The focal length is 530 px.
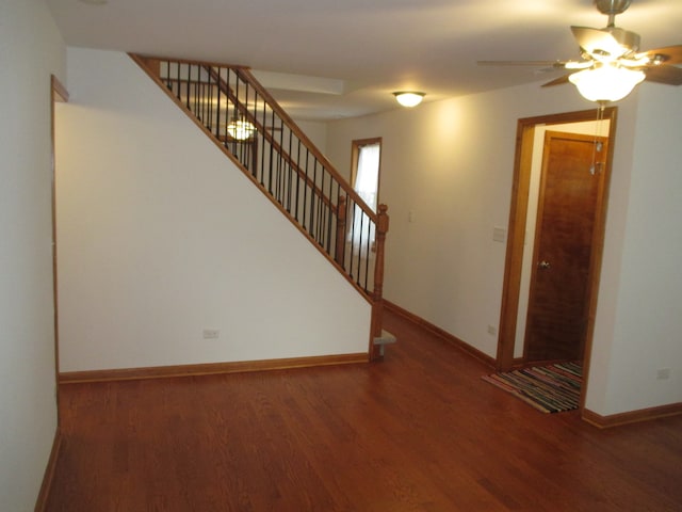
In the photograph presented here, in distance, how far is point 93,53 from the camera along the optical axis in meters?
3.86

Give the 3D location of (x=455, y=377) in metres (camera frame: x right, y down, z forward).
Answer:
(0.98, 1.04, 4.56)

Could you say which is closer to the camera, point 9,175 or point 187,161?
point 9,175

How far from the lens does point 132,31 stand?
11.0 ft

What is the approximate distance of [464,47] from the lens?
131 inches

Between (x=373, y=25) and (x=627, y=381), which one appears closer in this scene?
(x=373, y=25)

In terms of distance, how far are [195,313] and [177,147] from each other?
1.31 m

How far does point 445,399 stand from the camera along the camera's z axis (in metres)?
4.09

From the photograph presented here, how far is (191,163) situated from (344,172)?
394 cm

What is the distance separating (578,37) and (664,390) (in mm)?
3021

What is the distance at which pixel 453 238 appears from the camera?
214 inches

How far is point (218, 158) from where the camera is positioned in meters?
4.22

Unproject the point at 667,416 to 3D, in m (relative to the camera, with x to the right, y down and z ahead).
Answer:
(2.43, 1.19, 3.96)

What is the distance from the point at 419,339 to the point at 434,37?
325 centimetres

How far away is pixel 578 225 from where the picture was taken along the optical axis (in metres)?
5.01

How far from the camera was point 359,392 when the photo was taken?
4.14m

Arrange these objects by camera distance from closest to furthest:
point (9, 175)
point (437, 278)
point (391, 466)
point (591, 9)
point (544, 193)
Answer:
point (9, 175), point (591, 9), point (391, 466), point (544, 193), point (437, 278)

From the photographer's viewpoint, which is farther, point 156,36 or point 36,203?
point 156,36

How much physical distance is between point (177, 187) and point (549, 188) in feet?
10.6

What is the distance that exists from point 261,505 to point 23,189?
1.83m

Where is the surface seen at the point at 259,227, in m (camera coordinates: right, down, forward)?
(-0.67, -0.23, 4.40)

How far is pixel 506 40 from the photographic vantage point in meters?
3.10

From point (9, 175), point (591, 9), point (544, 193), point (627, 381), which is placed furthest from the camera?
point (544, 193)
